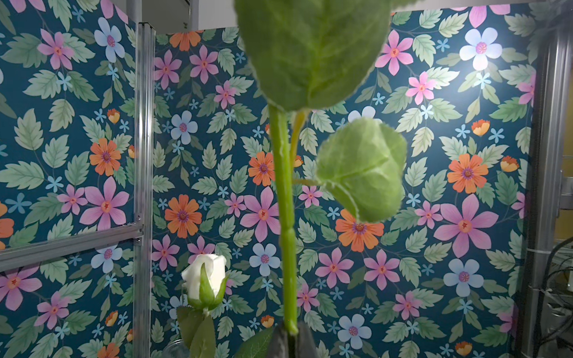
- Is it the spot at pixel 167,125 or the spot at pixel 416,106 that's farther from the camera?
- That would be the spot at pixel 167,125.
- I want to know how far the spot at pixel 35,275 is from the camera.
- The depth is 495 millimetres.
- Who is nearer to the camera, the spot at pixel 427,318 or the spot at pixel 43,47?
- The spot at pixel 43,47, it seems.
